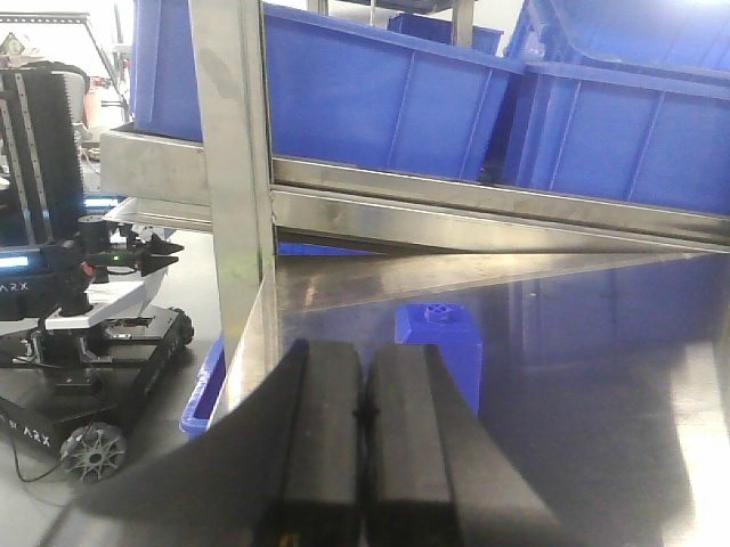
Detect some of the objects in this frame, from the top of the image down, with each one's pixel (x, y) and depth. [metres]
large blue plastic bin: [662, 38]; 0.861 m
large blue plastic bin: [163, 86]; 0.655 m
blue box: [359, 95]; 0.684 m
large blue plastic bin: [577, 129]; 0.659 m
blue box: [284, 248]; 0.642 m
blue box: [451, 327]; 0.315 m
black mobile robot: [83, 351]; 1.784 m
blue box: [196, 415]; 0.872 m

